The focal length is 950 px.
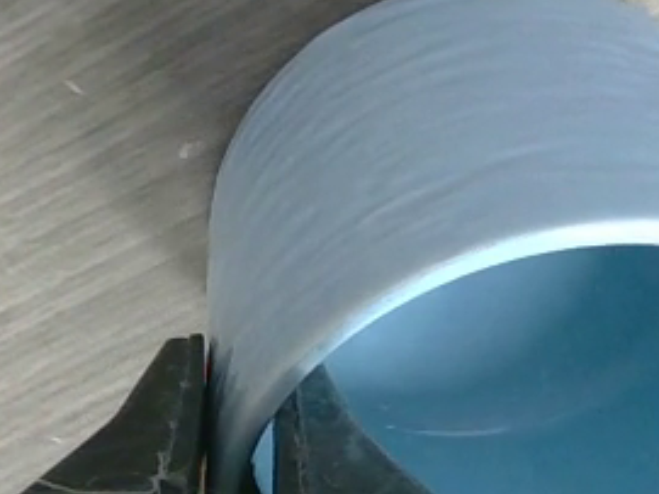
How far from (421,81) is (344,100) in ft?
0.042

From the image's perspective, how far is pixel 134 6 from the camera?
16.5 cm

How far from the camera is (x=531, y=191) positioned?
0.106 m

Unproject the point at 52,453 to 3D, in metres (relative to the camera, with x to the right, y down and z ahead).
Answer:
(-0.064, 0.048, 0.214)

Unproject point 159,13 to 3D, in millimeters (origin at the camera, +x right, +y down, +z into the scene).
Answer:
(-30, -41, 167)

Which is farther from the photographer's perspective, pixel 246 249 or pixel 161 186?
pixel 161 186

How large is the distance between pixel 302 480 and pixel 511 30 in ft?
0.274

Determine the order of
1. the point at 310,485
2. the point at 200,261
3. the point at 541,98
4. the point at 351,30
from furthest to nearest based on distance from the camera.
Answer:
the point at 200,261 → the point at 351,30 → the point at 541,98 → the point at 310,485

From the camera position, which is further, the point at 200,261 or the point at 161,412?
the point at 200,261

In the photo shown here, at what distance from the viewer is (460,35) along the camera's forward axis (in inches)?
5.74

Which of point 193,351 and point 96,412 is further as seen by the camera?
point 96,412

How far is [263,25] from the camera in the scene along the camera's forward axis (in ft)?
0.564

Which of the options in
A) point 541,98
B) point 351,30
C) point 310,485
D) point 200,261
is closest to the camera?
point 310,485

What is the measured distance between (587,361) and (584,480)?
0.078 feet

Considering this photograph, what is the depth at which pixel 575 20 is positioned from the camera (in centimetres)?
15.0

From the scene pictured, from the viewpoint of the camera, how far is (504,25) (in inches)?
5.76

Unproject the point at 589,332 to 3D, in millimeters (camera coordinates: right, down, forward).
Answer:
(49, 16, 185)

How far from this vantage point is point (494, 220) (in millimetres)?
104

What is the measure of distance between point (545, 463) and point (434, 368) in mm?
27

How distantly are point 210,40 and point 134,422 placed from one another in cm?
8.8

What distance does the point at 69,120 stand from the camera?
17.3 centimetres

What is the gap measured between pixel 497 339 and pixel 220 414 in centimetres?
8.3

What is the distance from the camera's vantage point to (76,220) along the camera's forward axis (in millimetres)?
184
